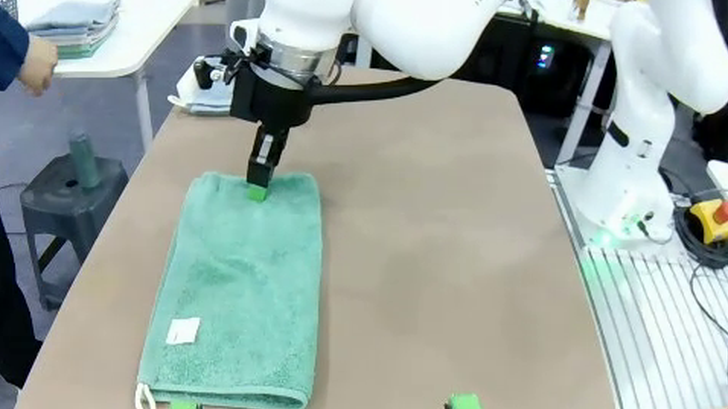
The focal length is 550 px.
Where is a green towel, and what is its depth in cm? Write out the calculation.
Position in the image: (242, 274)
Edges: (163, 281), (318, 295)
Span in pixels = sqrt((318 - 163)**2 + (295 - 281)**2) = 156 px
Actual span ~ 16.9 cm
Depth = focal length * actual span / span in pixels = 550 * 16.9 / 156 = 59.6 cm
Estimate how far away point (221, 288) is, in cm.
59.1
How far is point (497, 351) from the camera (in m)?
0.557
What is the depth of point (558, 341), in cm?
57.1
